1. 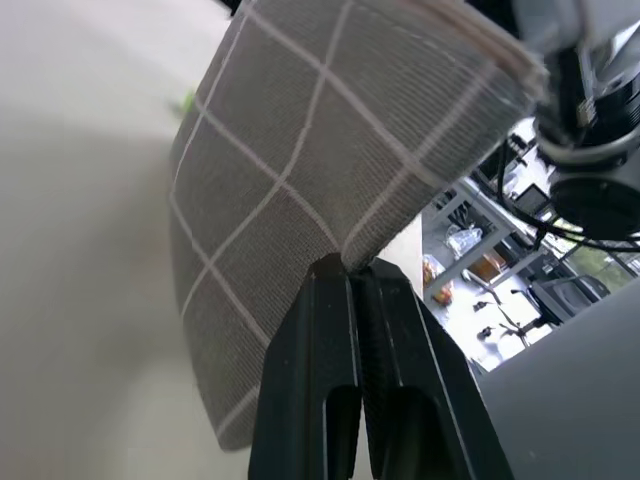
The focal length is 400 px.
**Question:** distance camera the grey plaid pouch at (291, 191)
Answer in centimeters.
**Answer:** around 11.5cm

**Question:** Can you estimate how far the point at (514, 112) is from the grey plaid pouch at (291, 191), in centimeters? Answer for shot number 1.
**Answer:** around 6.4cm

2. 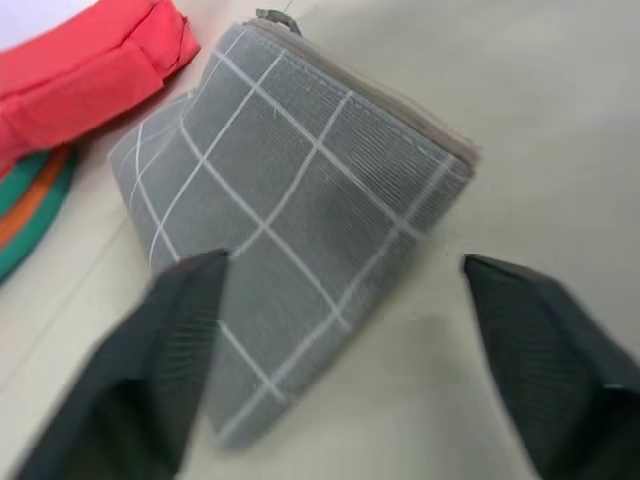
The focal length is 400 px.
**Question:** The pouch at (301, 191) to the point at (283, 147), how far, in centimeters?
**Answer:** around 1.9cm

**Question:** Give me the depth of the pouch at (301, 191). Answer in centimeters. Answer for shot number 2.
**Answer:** around 13.0cm

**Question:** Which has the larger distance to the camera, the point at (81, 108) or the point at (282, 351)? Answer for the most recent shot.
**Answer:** the point at (81, 108)

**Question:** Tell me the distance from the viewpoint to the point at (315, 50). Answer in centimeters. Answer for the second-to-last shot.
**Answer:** around 10.9cm

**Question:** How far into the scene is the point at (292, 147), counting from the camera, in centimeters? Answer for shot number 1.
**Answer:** around 11.6cm

